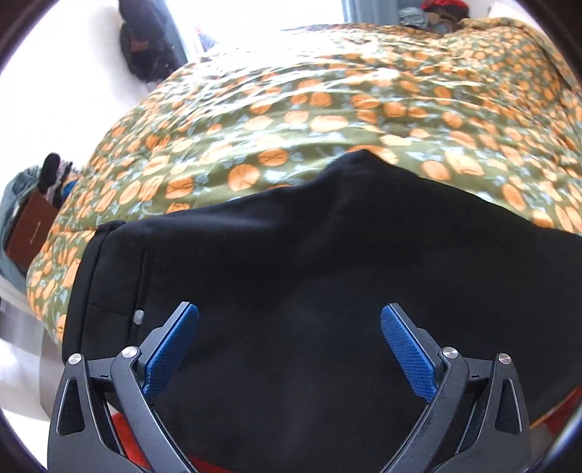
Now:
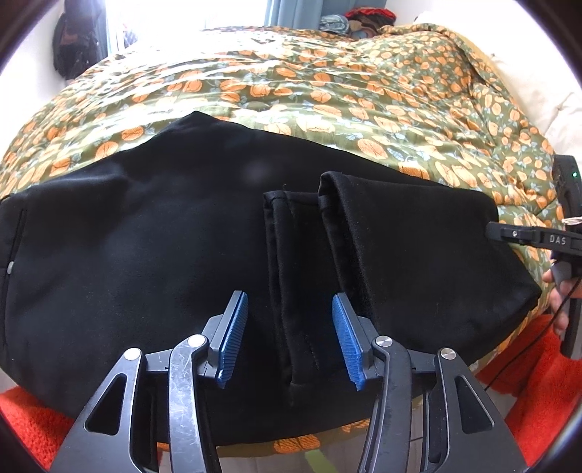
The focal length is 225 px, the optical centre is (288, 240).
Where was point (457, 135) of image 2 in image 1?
[562, 160]
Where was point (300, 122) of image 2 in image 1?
[451, 160]
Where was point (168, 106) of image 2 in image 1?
[302, 123]
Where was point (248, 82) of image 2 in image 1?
[379, 98]
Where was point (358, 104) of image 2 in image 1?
[484, 129]
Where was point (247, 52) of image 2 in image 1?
[352, 55]
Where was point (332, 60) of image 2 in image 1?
[436, 65]
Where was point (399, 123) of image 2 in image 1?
[520, 152]
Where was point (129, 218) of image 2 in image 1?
[314, 279]
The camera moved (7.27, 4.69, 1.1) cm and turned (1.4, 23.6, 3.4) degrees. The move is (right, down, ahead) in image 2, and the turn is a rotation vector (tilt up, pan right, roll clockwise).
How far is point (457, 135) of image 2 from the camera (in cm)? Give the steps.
In image 1: (562, 160)
Lens distortion: too large to triangulate
Depth ≈ 36.9 cm
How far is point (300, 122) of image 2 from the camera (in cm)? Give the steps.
In image 1: (451, 160)
Lens distortion: too large to triangulate
Depth ≈ 24.2 cm
